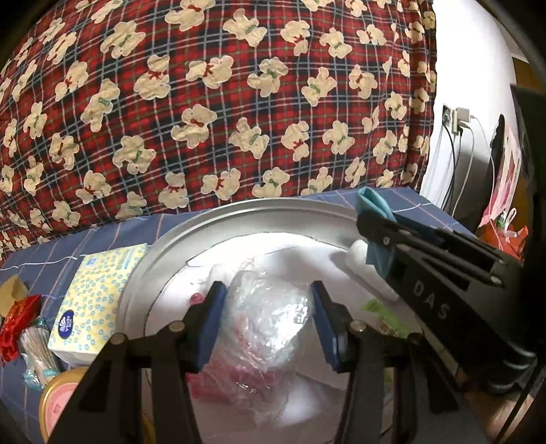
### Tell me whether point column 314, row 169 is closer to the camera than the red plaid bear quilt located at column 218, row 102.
No

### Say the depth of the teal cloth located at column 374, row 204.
About 13.5 centimeters

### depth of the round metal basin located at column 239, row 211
About 24.7 centimeters

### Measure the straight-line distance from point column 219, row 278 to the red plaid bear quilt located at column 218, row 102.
About 27.2 centimeters

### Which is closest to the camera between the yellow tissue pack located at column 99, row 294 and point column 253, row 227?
The yellow tissue pack located at column 99, row 294

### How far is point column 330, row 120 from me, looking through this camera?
About 35.8 centimeters

